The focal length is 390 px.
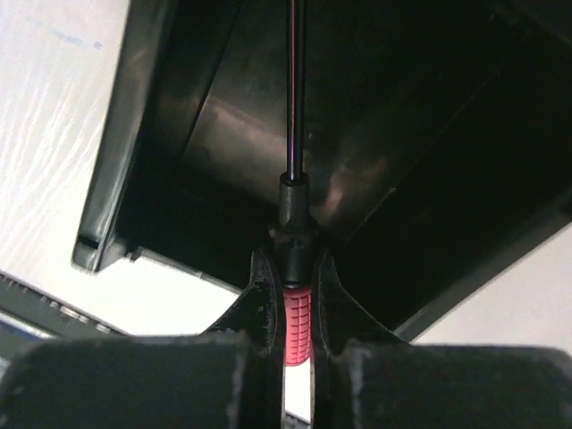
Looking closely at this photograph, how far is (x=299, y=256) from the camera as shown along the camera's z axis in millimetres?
126

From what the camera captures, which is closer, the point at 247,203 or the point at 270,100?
the point at 270,100

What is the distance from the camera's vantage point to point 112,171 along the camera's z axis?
4.60 inches

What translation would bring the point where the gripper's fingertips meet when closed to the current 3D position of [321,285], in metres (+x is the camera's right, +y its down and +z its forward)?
(0.004, 0.002, -0.045)

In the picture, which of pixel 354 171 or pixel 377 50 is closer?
pixel 377 50

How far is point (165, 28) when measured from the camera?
0.302 ft

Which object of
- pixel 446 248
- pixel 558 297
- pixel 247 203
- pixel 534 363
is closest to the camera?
pixel 534 363

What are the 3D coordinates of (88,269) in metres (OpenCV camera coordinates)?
(-0.072, 0.020, 0.143)

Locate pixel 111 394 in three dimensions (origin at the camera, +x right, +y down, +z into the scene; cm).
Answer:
(-1.4, 1.5, 3.2)

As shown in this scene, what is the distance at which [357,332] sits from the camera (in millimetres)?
75

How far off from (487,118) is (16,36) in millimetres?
198

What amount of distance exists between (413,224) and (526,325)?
15.5 cm

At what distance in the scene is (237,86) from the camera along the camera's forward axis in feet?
0.545

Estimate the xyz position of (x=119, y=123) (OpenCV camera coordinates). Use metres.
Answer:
(-0.045, -0.025, 0.107)

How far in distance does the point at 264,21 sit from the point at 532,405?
0.495 ft

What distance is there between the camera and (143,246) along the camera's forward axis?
0.578ft

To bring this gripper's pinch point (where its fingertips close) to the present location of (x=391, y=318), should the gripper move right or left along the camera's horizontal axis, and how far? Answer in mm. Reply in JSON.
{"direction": "right", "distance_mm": 34}

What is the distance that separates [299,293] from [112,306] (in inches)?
8.66

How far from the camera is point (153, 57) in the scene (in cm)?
9.6

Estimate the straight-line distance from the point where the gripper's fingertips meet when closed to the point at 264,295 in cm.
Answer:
5.3

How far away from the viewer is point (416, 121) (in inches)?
6.44

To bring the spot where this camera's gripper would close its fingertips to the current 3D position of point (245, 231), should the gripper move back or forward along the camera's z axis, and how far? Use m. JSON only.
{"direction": "forward", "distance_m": 0.054}

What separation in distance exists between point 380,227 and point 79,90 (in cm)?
15.5

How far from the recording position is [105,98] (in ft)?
0.602

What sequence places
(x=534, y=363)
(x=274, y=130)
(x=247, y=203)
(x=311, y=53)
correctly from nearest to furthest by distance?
(x=534, y=363) < (x=311, y=53) < (x=274, y=130) < (x=247, y=203)

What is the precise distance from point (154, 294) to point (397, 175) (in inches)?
7.40

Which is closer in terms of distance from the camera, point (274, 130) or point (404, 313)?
point (404, 313)
